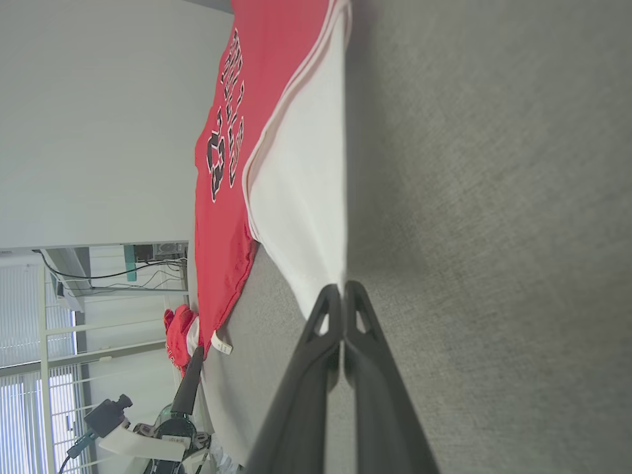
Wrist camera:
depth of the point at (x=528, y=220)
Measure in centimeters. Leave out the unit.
8.1
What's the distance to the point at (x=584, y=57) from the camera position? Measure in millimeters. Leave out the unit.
70
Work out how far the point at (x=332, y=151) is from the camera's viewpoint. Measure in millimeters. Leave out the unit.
139
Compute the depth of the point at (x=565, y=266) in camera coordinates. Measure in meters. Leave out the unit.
0.074
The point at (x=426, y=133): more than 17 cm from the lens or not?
Nope
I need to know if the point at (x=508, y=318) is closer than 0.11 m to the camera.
Yep
